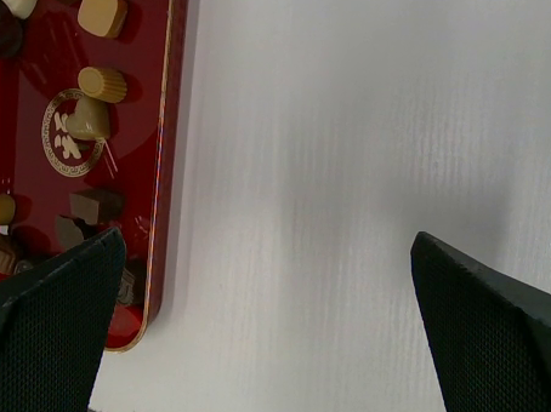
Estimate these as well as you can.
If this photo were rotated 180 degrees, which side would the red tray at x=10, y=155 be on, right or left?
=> right
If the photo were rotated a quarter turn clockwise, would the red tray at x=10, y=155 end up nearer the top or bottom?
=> top
